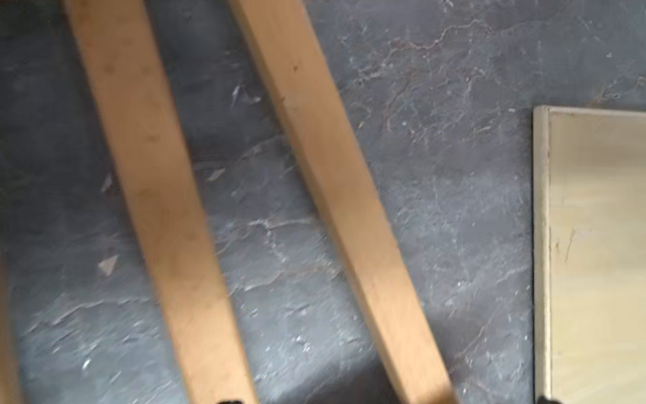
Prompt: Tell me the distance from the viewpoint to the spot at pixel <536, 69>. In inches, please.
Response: The spot at pixel <536, 69> sits about 7.9 inches away.

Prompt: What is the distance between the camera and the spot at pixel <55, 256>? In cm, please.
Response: Estimated at 14.8 centimeters.

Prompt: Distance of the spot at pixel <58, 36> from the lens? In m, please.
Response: Estimated at 0.144 meters.

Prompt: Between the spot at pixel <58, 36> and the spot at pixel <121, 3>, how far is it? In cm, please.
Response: It comes to 2.4 centimeters.

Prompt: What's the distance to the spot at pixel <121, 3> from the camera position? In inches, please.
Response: 5.3 inches.

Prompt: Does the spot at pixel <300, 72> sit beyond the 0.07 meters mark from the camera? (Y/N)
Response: Y

